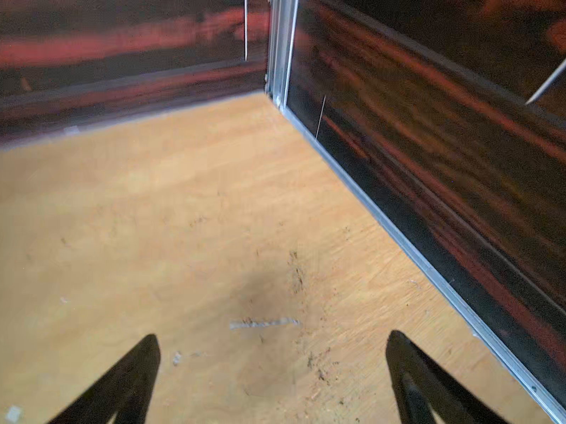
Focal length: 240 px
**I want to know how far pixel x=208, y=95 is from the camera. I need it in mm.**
434 mm

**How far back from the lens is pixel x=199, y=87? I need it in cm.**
42.0 cm

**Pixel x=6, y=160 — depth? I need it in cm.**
27.9 cm

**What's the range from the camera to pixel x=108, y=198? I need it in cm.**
26.8 cm

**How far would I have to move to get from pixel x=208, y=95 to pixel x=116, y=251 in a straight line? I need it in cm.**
31.5 cm

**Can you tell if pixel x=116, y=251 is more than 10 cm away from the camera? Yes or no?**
yes

